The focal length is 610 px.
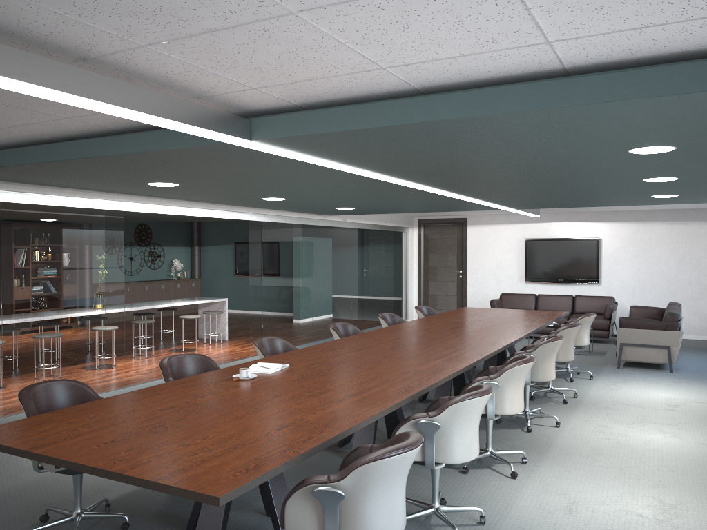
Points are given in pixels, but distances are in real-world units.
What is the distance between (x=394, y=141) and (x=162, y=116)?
1172mm

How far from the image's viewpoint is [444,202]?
703cm

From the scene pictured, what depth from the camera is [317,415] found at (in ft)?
9.25

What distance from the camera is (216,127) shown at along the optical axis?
9.54ft

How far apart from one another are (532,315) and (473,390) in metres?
4.34

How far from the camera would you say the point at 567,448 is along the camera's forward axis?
455 cm

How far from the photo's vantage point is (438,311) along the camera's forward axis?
12.5 m

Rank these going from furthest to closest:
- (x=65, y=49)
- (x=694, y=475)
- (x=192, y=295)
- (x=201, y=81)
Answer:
(x=192, y=295)
(x=694, y=475)
(x=201, y=81)
(x=65, y=49)

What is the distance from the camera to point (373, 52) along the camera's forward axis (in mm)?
2242

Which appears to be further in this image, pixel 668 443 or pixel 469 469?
pixel 668 443

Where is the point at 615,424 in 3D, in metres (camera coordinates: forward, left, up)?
(5.18, -2.22, -1.35)

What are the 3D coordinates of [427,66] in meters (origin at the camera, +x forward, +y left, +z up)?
(2.42, -0.29, 0.78)

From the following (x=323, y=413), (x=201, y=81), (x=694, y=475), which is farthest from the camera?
(x=694, y=475)

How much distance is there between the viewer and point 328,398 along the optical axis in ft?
10.3

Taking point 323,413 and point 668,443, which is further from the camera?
point 668,443

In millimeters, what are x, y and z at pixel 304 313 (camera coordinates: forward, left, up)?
(9153, 728, -728)

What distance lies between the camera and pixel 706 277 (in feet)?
33.4

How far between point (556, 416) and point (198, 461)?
13.3 ft

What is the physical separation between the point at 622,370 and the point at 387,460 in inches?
250

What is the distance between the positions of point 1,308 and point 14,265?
1.21 ft

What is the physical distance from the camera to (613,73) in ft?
7.65

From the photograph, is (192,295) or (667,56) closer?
(667,56)

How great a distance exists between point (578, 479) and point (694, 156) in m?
2.13
